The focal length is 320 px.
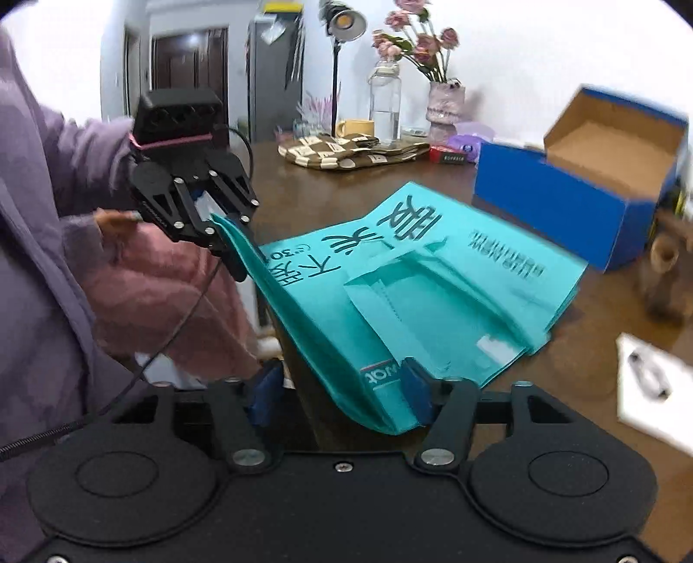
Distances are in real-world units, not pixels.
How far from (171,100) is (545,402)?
31.3 centimetres

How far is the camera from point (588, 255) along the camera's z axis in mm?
332

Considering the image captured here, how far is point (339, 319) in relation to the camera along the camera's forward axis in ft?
0.752

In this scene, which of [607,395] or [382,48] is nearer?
[607,395]

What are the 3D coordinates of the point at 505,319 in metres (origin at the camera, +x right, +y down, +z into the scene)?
(0.122, 0.024, 0.217)

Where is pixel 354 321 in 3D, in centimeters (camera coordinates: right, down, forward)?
(0.9, 2.4, 22.8)

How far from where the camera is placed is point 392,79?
2.810ft

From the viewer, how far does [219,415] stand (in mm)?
69

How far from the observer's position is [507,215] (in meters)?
0.455

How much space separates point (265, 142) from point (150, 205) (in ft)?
2.600

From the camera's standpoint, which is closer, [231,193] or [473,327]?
[473,327]

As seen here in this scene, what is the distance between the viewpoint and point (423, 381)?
0.100 meters

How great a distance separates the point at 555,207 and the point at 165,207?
0.463 meters

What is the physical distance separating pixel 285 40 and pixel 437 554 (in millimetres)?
3490

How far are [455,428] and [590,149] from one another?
713 mm

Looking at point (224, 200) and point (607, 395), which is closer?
point (607, 395)

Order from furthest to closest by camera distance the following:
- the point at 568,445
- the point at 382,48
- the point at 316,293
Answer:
the point at 382,48
the point at 316,293
the point at 568,445

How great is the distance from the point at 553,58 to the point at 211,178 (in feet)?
2.922

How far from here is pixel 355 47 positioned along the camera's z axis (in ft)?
5.138

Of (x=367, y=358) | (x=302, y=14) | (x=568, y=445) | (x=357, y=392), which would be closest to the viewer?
(x=568, y=445)

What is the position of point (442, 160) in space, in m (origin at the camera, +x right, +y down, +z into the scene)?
(0.250, -0.314, 0.730)

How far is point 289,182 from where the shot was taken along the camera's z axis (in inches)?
21.37

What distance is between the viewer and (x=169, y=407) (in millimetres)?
69
